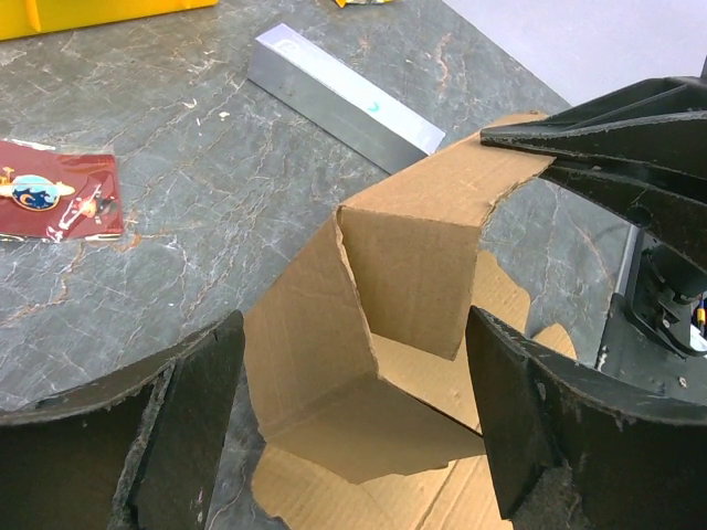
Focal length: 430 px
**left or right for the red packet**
left

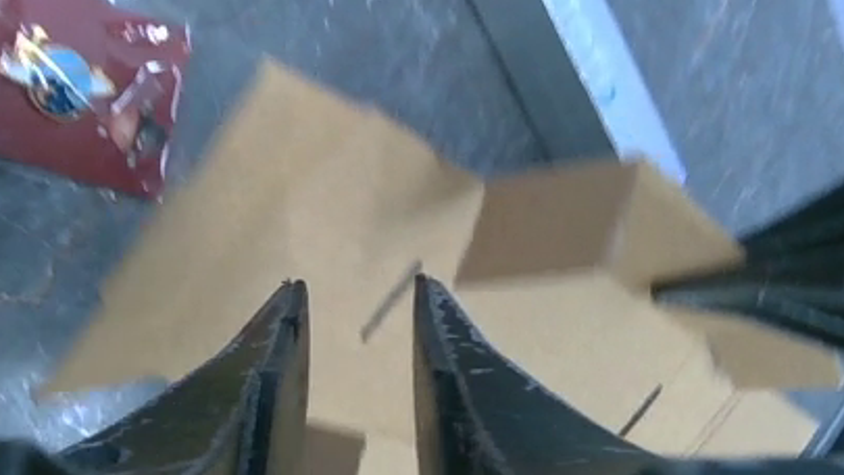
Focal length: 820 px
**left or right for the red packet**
left

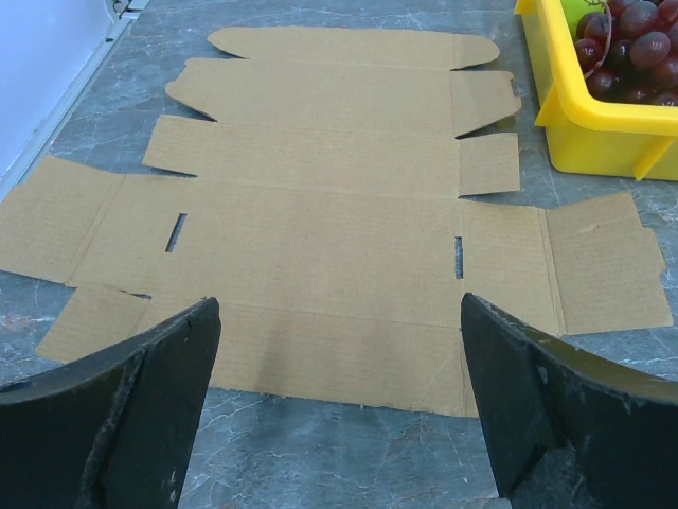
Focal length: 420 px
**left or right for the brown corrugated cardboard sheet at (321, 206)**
left

